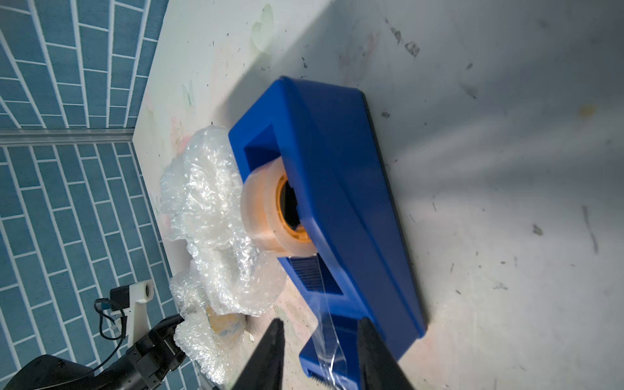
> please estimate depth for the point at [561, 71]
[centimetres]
8.5 centimeters.
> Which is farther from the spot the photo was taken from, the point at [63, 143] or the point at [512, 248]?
The point at [63, 143].
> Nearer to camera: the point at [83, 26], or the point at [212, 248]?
The point at [212, 248].
